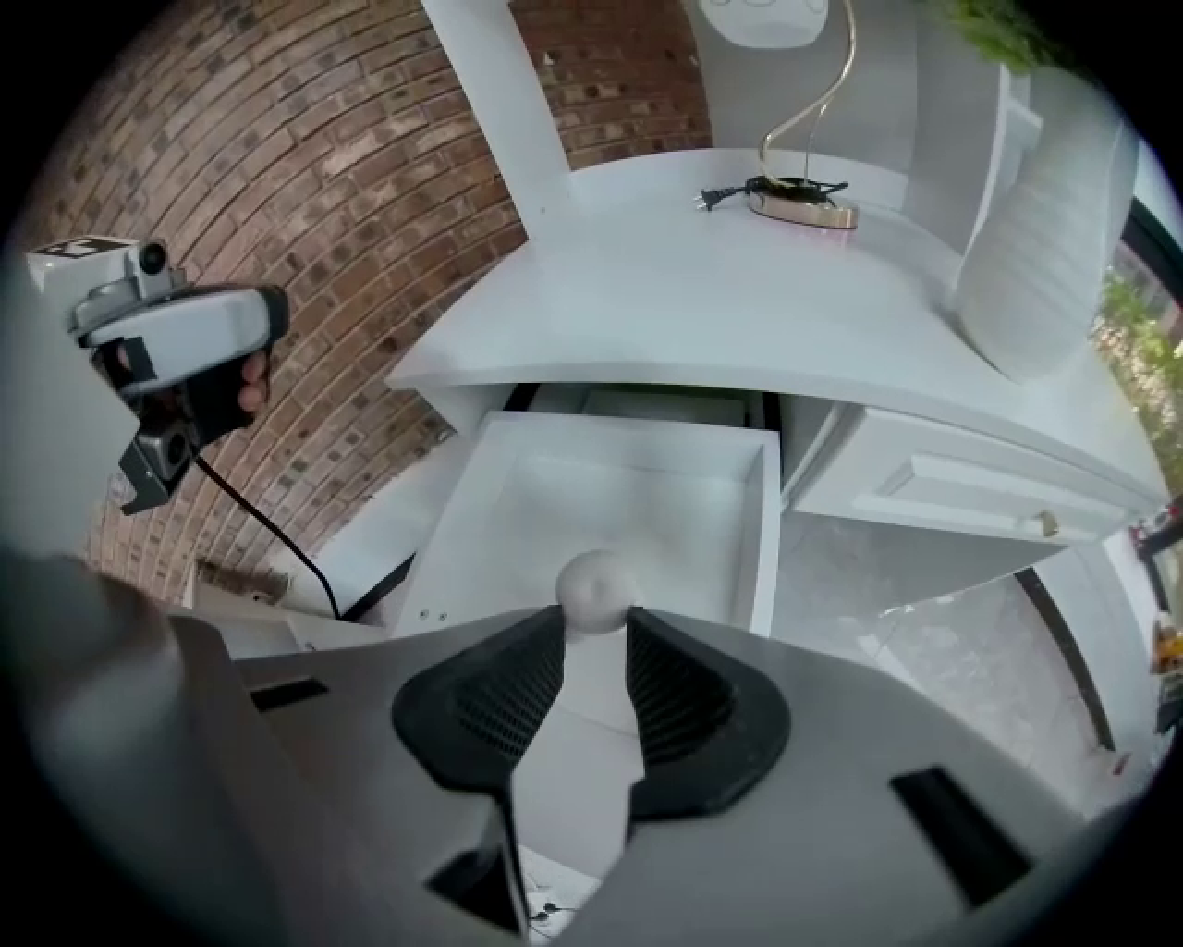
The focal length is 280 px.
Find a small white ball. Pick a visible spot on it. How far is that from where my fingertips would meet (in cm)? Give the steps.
Where the fingertips would meet: pixel (577, 603), depth ≈ 10.7 cm
Small white ball: pixel (596, 590), depth ≈ 11.1 cm
Forward = object depth - fingertip depth = 11.1 - 10.7 = 0.4 cm
Right of the fingertips ≈ 0.7 cm
Down from the fingertips ≈ -0.4 cm
Straight-line distance = √(forward² + right² + down²) = √(0.4² + 0.7² + (-0.4)²) = 0.9 cm
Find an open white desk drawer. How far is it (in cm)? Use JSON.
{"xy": [762, 529], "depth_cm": 19.9}
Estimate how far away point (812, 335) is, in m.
0.131
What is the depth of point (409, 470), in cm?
81.7
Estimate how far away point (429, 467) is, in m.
0.811
